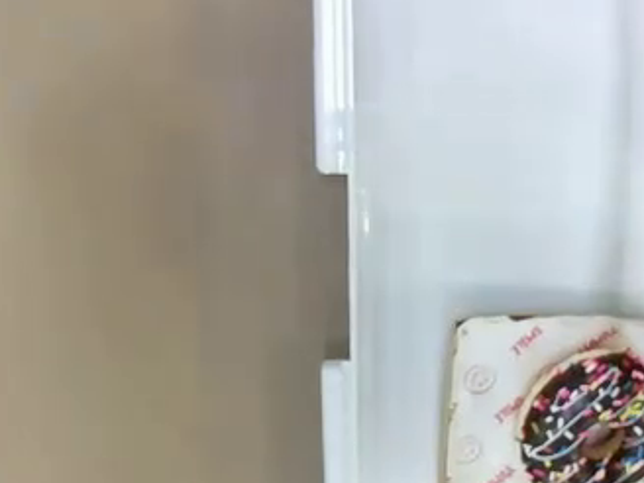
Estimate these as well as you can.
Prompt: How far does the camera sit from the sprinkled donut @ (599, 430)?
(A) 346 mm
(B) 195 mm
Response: (A)

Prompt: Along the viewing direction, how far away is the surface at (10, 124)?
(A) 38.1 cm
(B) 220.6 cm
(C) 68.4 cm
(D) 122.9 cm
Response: (A)

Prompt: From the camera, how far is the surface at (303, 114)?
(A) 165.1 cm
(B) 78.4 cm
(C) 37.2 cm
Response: (C)

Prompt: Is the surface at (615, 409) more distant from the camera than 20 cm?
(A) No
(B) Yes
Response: (B)

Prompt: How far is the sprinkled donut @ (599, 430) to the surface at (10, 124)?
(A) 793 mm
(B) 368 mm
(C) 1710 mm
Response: (B)

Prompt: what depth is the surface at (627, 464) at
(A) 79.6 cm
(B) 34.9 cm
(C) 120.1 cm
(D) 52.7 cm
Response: (B)

